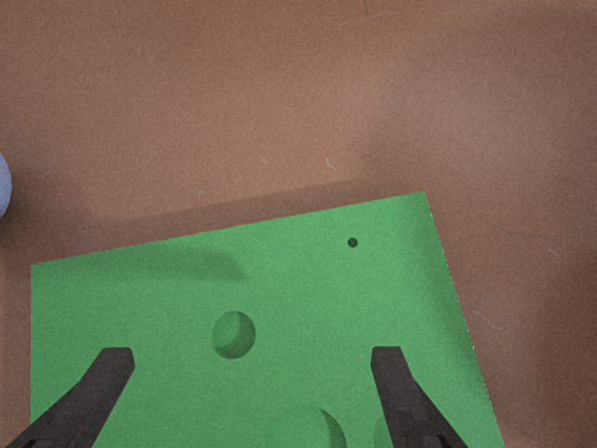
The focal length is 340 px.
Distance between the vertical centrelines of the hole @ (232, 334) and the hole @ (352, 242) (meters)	0.058 meters
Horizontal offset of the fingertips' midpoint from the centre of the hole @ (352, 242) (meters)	0.052 meters
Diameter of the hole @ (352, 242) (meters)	0.004 meters
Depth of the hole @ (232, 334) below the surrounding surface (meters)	0.004 meters
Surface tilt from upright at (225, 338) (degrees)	90 deg
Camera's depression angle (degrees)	75 deg
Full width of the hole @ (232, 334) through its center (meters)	0.017 meters
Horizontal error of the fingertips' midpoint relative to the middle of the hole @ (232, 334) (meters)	0.013 meters
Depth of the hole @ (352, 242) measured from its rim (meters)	0.004 meters
